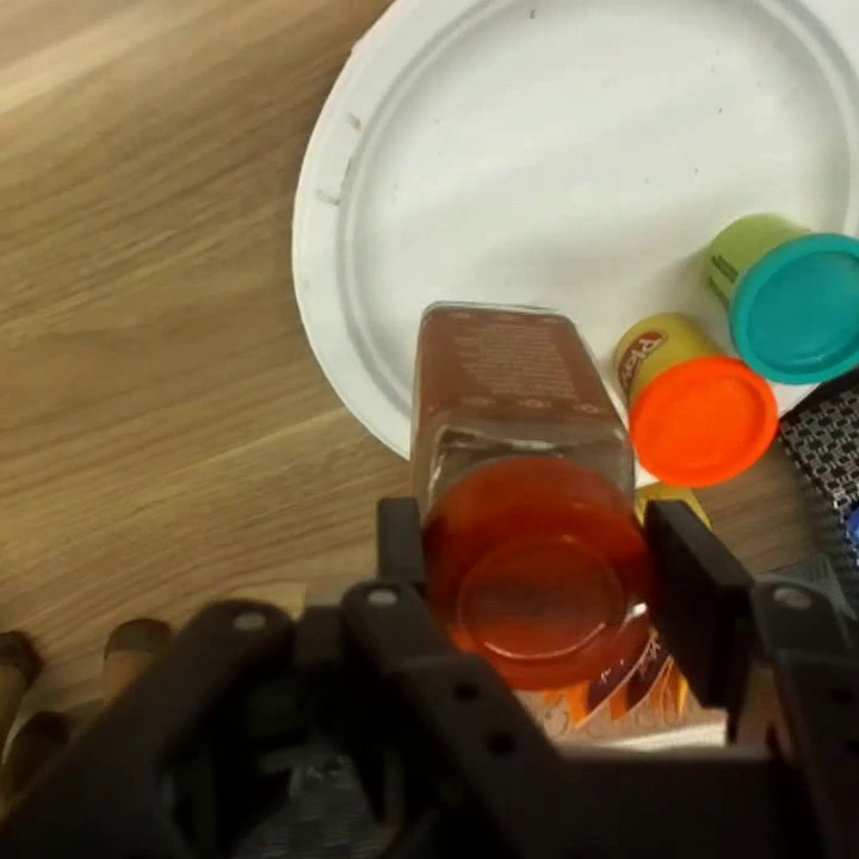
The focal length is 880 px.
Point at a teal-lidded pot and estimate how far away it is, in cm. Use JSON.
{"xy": [804, 284], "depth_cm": 28.5}
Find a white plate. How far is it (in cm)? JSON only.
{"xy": [555, 135], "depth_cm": 30.3}
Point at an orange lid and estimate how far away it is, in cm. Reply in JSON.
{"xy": [703, 419], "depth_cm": 30.8}
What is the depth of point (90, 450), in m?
0.370
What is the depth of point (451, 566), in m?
0.154
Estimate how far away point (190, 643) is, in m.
0.112
